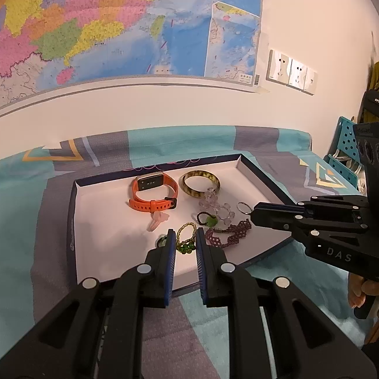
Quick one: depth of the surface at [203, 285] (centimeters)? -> About 7.4cm.
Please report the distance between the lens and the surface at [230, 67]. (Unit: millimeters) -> 323mm or so.
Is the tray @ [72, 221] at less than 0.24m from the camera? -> Yes.
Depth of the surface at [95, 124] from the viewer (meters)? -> Close to 0.300m.
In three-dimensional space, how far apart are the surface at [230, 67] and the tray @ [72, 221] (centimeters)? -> Looks like 41.2cm.
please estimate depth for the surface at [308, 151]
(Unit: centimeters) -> That's 48.8cm.
